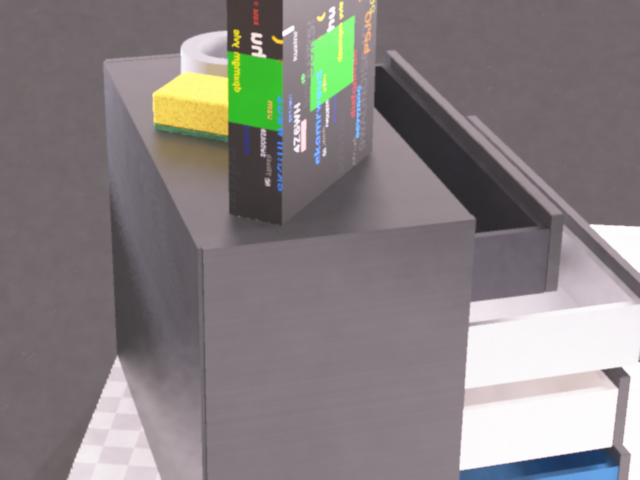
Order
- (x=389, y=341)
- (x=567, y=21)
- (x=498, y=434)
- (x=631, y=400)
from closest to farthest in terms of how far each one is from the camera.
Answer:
(x=389, y=341) < (x=498, y=434) < (x=631, y=400) < (x=567, y=21)

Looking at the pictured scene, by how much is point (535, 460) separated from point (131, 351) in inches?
18.38

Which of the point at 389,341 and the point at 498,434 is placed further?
the point at 498,434

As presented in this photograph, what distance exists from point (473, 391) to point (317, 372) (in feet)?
0.956

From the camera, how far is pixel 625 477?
61.66 inches

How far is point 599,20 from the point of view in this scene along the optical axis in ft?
17.429

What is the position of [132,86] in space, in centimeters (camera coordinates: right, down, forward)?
(-19.9, -16.3, 166.3)

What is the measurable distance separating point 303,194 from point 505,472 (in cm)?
45.1

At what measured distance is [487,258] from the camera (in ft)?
4.629

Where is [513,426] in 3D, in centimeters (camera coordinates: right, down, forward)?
(18.6, 17.9, 150.1)

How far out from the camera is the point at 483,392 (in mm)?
1629

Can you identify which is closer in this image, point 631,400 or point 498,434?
point 498,434

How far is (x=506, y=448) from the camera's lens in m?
1.510

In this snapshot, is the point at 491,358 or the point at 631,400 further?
the point at 631,400

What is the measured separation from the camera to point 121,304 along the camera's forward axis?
1807 mm

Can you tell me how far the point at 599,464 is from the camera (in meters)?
1.562

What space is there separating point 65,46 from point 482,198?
361.3 cm

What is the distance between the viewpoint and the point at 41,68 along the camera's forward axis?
4.789 meters

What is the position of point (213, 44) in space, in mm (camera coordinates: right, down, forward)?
(-113, -208, 1665)

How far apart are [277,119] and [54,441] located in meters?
1.739

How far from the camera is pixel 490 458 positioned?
1.509m

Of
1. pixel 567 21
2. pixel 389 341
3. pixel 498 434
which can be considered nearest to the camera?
pixel 389 341

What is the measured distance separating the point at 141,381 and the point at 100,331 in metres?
1.608
